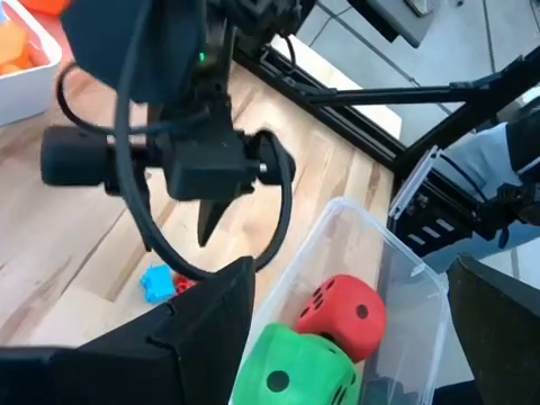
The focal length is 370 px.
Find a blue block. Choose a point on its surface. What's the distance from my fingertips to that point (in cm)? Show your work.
Where the fingertips would meet: pixel (350, 269), depth ~ 11.0 cm
Blue block: pixel (158, 282), depth ~ 36.9 cm
Ahead = object depth - fingertip depth = 36.9 - 11.0 = 25.9 cm
Right of the fingertips ~ -17.2 cm
Down from the fingertips ~ 5.9 cm
Distance = sqrt(ahead**2 + right**2 + down**2) = sqrt(25.9**2 + (-17.2)**2 + 5.9**2) = 31.6 cm
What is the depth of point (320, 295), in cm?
45.0
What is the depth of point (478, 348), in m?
0.087
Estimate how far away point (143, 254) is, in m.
0.402
